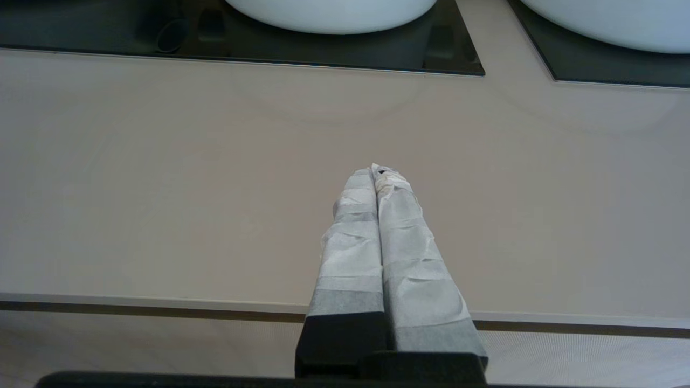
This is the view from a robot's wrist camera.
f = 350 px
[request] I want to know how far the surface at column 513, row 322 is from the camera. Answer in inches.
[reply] 8.1 inches.
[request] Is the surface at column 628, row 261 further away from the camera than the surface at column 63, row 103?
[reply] No.
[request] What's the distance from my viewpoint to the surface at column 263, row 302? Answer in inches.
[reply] 8.1 inches.
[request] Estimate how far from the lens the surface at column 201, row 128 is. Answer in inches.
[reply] 11.6 inches.
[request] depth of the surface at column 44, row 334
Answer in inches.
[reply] 8.2 inches.
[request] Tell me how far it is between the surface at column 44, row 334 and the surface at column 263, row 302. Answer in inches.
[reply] 5.3 inches.
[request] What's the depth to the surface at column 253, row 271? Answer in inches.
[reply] 8.6 inches.
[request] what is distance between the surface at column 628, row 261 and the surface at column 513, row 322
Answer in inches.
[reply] 3.9 inches.
